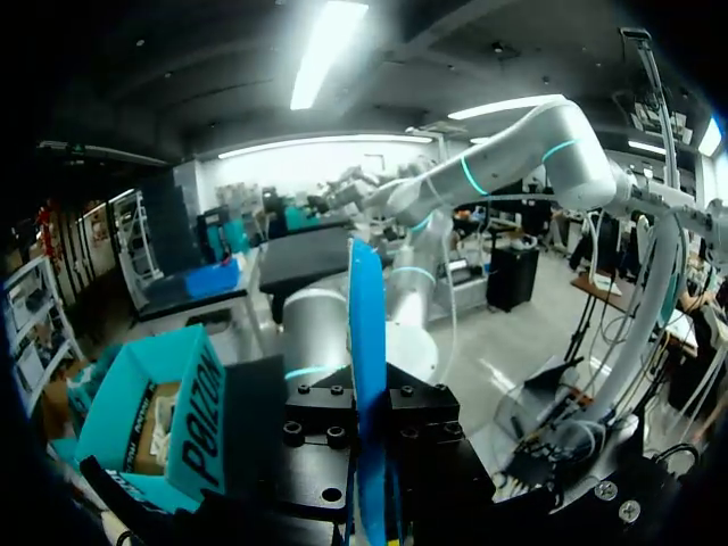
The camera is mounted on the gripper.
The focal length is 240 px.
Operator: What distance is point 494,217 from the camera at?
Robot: Around 197.9 cm.
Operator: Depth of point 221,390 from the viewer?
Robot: Around 43.3 cm.
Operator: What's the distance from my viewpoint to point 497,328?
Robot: Around 176.7 cm.
